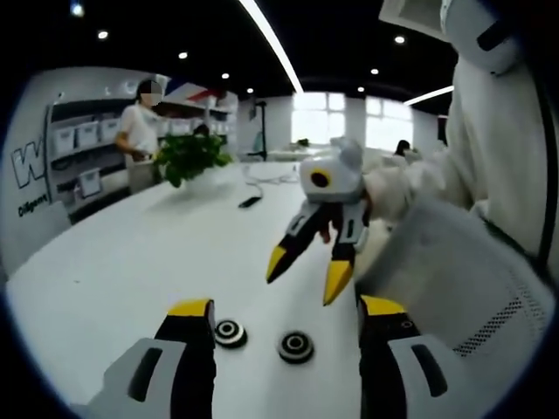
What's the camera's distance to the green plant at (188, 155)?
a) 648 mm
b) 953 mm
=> a
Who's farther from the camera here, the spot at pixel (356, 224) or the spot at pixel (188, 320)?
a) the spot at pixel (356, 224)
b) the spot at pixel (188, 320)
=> a
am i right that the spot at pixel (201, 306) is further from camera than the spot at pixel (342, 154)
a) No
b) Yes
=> a
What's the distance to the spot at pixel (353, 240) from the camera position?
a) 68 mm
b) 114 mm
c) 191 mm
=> c
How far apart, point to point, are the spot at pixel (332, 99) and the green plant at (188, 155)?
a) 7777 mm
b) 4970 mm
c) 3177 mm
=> b
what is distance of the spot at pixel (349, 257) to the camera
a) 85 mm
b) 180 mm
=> b
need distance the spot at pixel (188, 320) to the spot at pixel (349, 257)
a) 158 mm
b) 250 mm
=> a
